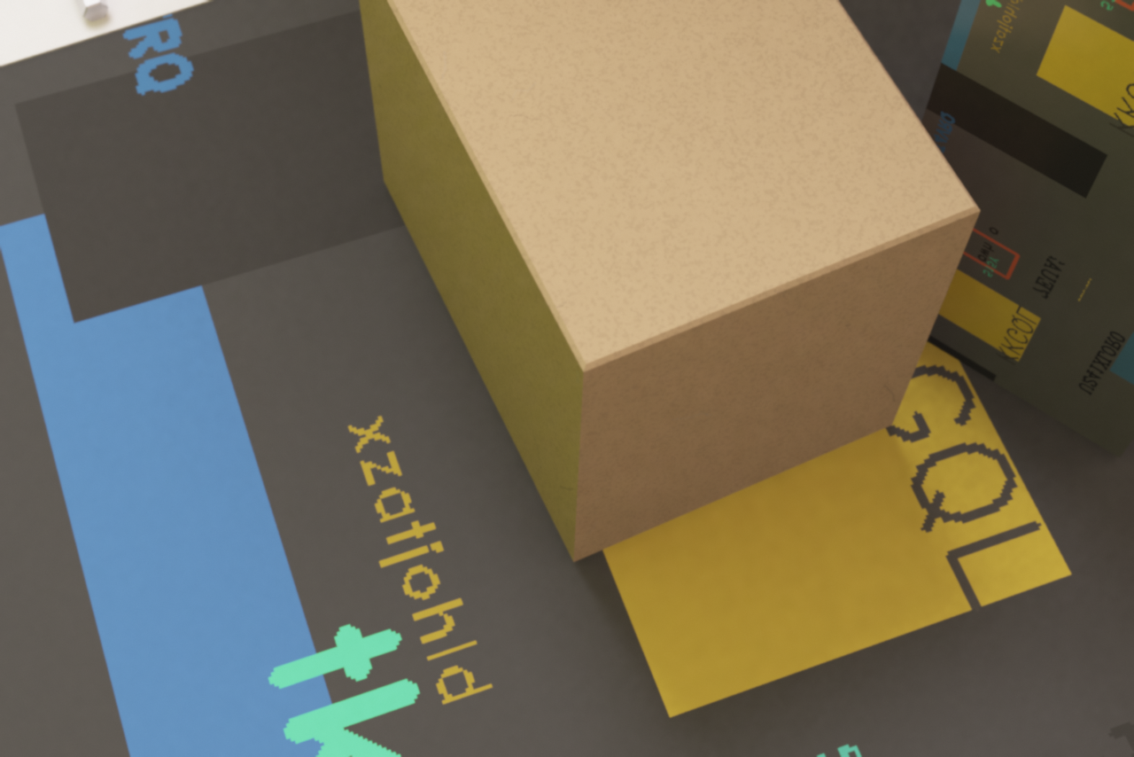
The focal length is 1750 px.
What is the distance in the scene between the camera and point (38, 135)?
39.9 cm

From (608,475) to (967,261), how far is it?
0.283 feet

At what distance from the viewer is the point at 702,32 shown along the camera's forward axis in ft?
1.018

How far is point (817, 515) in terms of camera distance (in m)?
0.359

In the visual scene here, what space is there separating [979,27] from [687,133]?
0.170 feet

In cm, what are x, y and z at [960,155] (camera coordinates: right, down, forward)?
(7.3, -4.1, 32.3)

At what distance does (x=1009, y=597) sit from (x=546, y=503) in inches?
3.74

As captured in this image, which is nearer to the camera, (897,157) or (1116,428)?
(897,157)

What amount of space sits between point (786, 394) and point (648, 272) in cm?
5.2

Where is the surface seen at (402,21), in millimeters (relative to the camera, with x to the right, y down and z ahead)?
(-29, -63, 311)

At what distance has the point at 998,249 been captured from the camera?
33.7cm

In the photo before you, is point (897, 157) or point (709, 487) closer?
point (897, 157)

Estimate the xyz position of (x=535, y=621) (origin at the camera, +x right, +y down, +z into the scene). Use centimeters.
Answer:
(-0.6, 4.8, 34.7)

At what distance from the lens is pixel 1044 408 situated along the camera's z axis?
0.369 metres

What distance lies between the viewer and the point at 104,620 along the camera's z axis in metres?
0.346

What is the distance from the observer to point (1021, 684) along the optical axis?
0.343 m

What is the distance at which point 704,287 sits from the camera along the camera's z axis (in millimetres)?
286

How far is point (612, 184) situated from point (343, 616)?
10.9cm

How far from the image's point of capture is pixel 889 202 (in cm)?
29.4

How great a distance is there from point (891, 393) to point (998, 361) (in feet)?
0.098
